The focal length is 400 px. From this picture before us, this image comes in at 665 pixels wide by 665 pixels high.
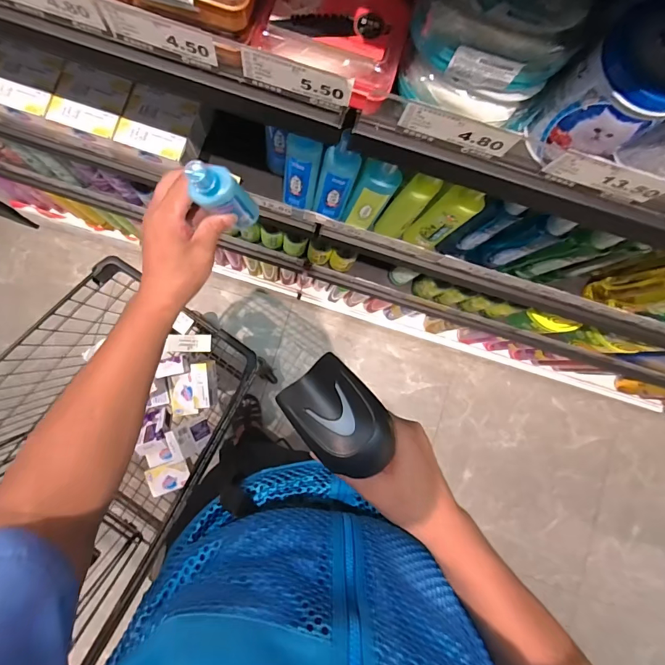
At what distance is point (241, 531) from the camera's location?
0.35m

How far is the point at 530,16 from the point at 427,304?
64.7 centimetres

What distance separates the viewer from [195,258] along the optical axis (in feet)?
1.23

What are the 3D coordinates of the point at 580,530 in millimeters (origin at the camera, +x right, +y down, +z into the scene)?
(785, 637, 1383)

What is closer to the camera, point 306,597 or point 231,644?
point 231,644

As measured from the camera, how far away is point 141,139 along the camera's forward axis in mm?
520

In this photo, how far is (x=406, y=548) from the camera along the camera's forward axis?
35.9 cm

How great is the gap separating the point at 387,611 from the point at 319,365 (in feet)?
0.60

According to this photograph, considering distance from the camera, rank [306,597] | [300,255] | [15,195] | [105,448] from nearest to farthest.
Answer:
[306,597] < [105,448] < [300,255] < [15,195]

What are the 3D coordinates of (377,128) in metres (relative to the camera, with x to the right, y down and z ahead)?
(0.036, -0.177, 0.347)

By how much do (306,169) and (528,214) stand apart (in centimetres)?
26.2

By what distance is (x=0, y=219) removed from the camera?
1.17 metres

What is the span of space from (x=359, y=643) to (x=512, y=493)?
1.29 metres

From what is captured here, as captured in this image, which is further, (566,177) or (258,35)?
(566,177)

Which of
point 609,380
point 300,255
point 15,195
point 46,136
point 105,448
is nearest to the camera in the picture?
point 105,448

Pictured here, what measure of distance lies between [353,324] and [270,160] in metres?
0.81

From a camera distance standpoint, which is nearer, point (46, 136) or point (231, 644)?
point (231, 644)

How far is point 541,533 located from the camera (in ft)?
4.42

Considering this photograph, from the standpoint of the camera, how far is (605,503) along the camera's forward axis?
1.41 meters

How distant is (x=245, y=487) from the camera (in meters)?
0.43

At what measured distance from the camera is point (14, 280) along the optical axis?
1.18 m

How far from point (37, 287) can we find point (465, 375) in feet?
4.72

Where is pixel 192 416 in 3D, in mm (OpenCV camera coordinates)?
(-328, 194, 884)
